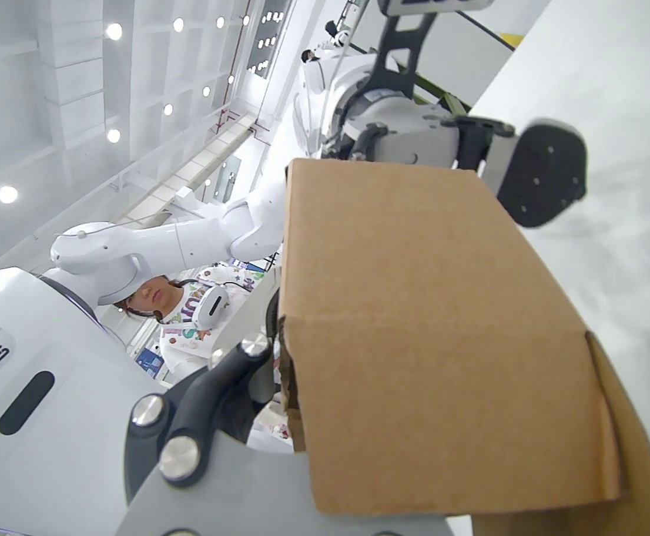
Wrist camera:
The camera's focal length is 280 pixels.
Does the spot at [553, 180] appear closer to the camera than the spot at [227, 191] in this picture?
1: No
2: Yes
Answer: 2
What is the depth value of the spot at [78, 451]?
1: 46.5 cm
2: 17.3 cm
3: 28.4 cm
Answer: 3
the depth at the spot at [135, 458]?
1: 8.7 cm
2: 3.9 cm
3: 5.8 cm
Answer: 3
Depth-wise, which is further back, the spot at [571, 51] or the spot at [48, 146]?
1: the spot at [48, 146]
2: the spot at [571, 51]
Answer: 1
What's the z-distance of the spot at [218, 151] from the camera?
1: 387.9 cm
2: 597.9 cm
Answer: 2
Give an estimate of the distance between the spot at [227, 191] and the spot at [553, 180].
1: 659.4 cm
2: 339.8 cm
Answer: 1
